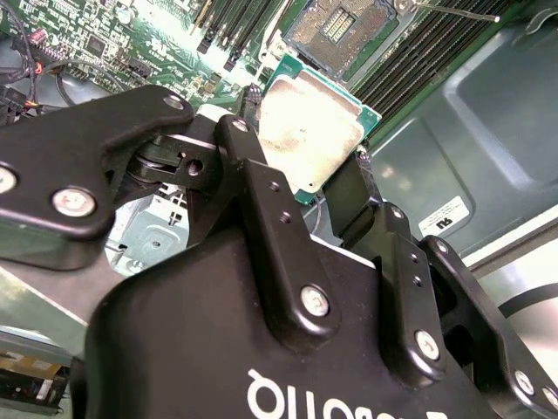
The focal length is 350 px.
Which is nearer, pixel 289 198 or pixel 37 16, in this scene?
pixel 289 198

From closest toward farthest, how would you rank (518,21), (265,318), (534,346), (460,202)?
(265,318) < (460,202) < (518,21) < (534,346)

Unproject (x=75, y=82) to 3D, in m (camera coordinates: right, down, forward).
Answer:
(-0.165, -0.103, 0.279)

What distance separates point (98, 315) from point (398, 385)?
0.197 feet

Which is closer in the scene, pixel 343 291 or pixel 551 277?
pixel 343 291

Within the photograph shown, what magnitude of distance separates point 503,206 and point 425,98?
0.13 metres

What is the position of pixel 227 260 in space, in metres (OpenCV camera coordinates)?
(-0.010, 0.011, 0.074)

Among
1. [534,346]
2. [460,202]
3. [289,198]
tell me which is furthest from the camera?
[534,346]

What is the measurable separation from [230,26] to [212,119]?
14.4 centimetres

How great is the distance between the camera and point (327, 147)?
0.489ft

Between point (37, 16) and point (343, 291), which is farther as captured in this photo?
point (37, 16)

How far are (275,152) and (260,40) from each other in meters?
0.13

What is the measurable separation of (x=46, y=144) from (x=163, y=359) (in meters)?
0.05

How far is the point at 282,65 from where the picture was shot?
0.441ft

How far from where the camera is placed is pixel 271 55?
248mm

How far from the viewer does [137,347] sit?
5.2 centimetres

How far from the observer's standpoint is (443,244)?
0.12m

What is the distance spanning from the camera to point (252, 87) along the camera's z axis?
5.45 inches

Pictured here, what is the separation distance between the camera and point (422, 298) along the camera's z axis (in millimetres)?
87

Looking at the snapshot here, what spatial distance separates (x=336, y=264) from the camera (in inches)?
3.61

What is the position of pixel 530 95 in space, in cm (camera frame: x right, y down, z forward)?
(14.8, -6.5, 19.9)

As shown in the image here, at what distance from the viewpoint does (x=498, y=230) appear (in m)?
0.17

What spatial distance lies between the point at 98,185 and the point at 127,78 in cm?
23.1
